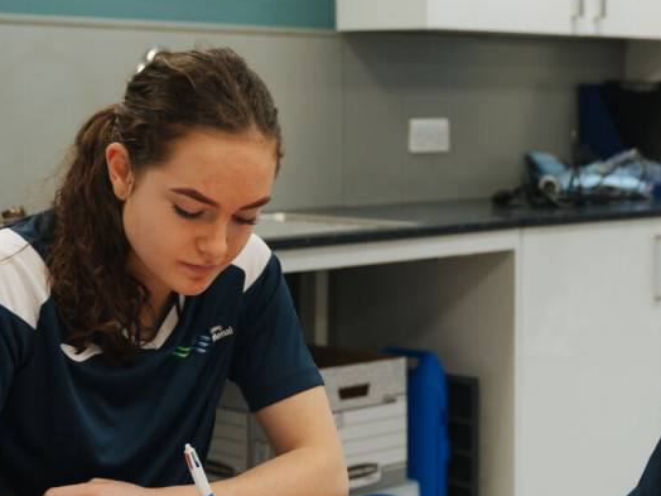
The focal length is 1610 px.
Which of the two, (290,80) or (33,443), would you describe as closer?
(33,443)

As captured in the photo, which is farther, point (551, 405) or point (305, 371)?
point (551, 405)

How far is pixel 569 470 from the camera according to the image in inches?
157

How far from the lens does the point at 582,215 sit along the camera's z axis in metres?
3.90

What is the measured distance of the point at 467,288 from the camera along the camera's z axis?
3.88m

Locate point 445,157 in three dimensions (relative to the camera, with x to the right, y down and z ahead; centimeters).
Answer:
(32, -25, 449)

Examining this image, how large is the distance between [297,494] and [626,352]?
2.34m

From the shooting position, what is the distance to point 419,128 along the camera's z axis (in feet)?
14.4

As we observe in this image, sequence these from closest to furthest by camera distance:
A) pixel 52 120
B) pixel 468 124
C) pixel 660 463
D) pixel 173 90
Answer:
1. pixel 660 463
2. pixel 173 90
3. pixel 52 120
4. pixel 468 124

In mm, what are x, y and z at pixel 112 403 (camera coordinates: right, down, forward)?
(-256, 183, 1895)

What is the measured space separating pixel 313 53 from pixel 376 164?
364 millimetres

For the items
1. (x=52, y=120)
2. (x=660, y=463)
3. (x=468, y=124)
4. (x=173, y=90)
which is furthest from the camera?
(x=468, y=124)

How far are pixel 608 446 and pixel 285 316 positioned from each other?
2.23m

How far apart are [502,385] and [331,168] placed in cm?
76

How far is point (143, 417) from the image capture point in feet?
6.28

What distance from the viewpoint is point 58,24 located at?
3.57 meters

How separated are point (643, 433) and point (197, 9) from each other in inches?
62.4

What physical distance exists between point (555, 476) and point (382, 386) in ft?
2.14

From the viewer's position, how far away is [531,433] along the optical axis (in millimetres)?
3862

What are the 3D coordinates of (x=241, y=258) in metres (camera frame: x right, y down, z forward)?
(-0.11, 0.01, 2.01)

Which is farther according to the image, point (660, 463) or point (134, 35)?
point (134, 35)

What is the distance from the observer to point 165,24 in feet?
12.4

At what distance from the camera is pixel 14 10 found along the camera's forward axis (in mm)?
3508
